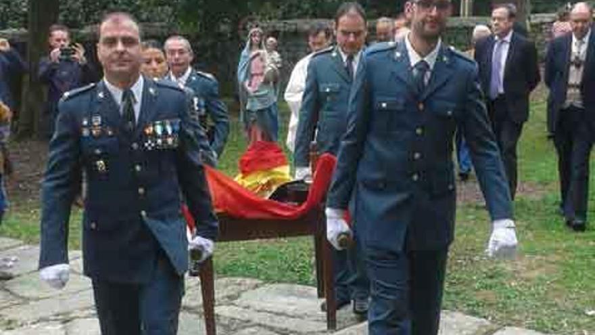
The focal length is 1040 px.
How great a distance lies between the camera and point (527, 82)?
405 inches

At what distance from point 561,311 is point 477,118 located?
90.7 inches

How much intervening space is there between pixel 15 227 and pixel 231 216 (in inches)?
176

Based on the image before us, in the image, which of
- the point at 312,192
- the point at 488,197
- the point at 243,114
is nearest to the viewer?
the point at 488,197

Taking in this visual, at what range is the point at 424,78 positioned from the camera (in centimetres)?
468

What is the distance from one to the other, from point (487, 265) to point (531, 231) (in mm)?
1635

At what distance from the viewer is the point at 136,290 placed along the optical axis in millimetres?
4445

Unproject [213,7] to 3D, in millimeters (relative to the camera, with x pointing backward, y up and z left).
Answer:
(-19328, 2969, 1547)

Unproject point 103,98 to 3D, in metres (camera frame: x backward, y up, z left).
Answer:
(-4.40, 0.29, 0.82)

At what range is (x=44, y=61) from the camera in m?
12.9

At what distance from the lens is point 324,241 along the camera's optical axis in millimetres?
6281

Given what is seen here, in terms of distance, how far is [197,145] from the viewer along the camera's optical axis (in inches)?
179

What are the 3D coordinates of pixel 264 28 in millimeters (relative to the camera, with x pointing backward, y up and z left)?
(-21453, 2850, 688)

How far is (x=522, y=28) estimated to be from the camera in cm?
1148

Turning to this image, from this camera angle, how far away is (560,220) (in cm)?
977

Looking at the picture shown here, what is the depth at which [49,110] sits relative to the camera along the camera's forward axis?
1389 centimetres

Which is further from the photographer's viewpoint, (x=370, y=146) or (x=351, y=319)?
(x=351, y=319)

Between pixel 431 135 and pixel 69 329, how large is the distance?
2933 mm

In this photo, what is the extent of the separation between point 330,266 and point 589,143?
4.11 m

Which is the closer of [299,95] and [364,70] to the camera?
[364,70]

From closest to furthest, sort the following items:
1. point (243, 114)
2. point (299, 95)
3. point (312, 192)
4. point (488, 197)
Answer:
point (488, 197)
point (312, 192)
point (299, 95)
point (243, 114)

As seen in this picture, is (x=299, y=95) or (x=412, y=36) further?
(x=299, y=95)

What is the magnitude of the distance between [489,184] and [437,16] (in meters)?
0.79
